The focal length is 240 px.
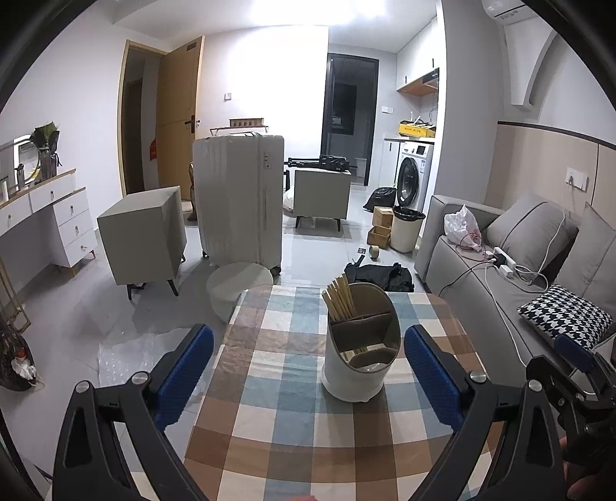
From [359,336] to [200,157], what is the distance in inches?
43.10

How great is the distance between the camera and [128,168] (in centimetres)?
274.3

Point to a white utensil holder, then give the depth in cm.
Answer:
(360, 370), 30.9 cm

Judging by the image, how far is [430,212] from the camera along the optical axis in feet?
3.843

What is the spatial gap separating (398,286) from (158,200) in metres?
1.217

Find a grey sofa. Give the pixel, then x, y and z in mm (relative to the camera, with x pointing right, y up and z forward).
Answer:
(475,292), at (638, -112, 736)

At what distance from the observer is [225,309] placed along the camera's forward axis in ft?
2.800

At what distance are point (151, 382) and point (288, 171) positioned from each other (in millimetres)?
2515

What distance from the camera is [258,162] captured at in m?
0.899

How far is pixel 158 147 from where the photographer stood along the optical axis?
238.8cm

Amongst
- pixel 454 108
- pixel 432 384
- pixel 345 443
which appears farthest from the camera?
pixel 454 108

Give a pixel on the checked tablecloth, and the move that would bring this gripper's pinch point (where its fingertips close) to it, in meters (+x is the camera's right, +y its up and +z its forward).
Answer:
(277, 424), offset (-0.047, -0.218, 0.180)

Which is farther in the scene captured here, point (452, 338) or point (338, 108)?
point (338, 108)

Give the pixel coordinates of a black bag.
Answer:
(381, 275)

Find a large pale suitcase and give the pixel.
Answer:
[238, 200]

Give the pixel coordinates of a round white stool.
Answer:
[238, 289]

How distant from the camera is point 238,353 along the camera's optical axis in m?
0.430

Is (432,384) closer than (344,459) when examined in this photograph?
Yes

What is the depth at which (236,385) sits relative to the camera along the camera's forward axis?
36.5 cm

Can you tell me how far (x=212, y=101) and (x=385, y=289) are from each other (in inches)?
111.35

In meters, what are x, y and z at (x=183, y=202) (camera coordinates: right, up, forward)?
(-1.481, 0.729, 2.497)

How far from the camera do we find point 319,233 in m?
1.847

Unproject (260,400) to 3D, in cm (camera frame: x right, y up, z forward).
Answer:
(-7.9, -23.0, 34.5)
